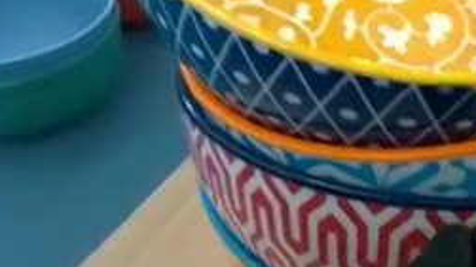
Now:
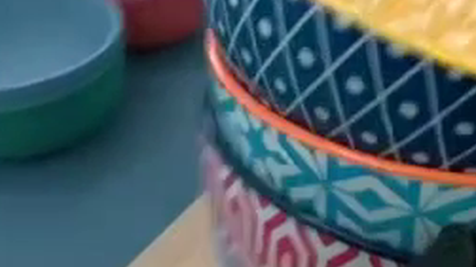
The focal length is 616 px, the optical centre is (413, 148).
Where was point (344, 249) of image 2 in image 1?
moved
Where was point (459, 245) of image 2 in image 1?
on the gripper
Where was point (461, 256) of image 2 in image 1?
on the gripper
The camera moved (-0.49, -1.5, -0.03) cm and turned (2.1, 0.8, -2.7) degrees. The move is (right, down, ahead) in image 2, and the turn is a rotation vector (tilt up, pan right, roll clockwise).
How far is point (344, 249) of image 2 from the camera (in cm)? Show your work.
In image 1: it moved, so can't triangulate
Depth ≈ 11.6 cm
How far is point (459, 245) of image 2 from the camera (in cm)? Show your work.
In image 1: it moves with the camera, so can't triangulate
Depth ≈ 9.6 cm
